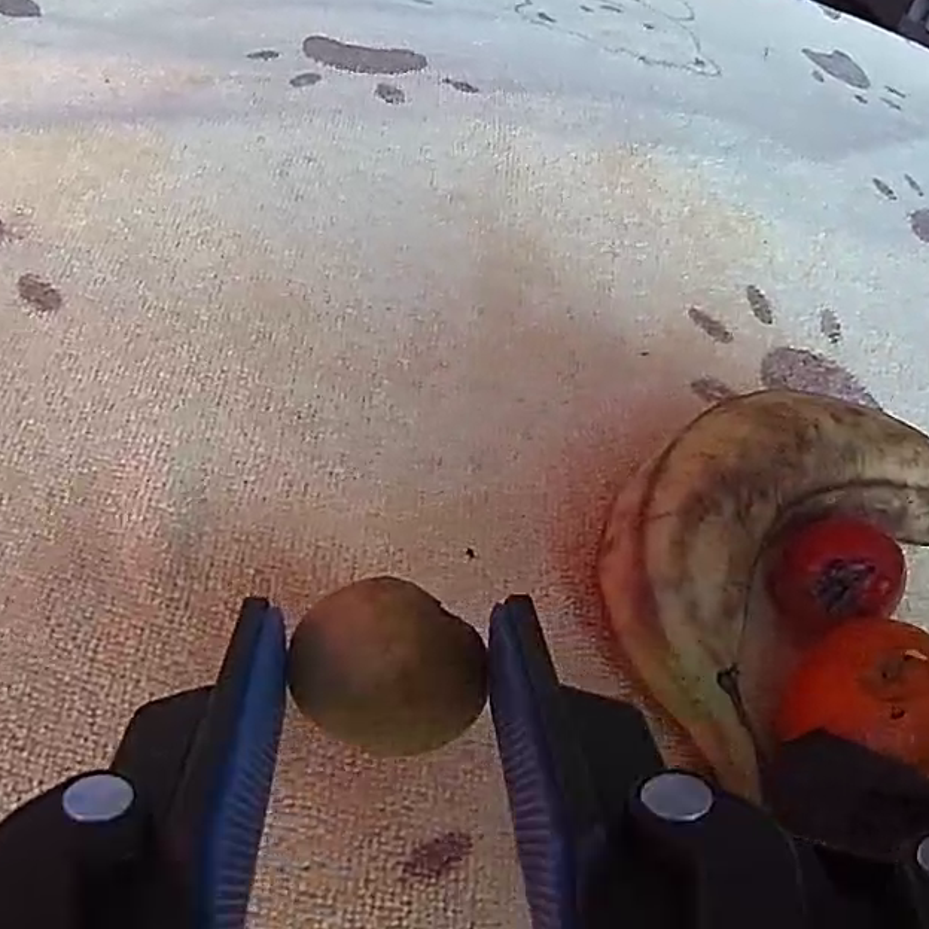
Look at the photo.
<question>Width of the small brownish-green round fruit greater than 0.057m?</question>
<answer>no</answer>
<question>Find the distance between the red tomato at x=837, y=566 and the camera. No need to be exact.</question>
<answer>approx. 0.16m</answer>
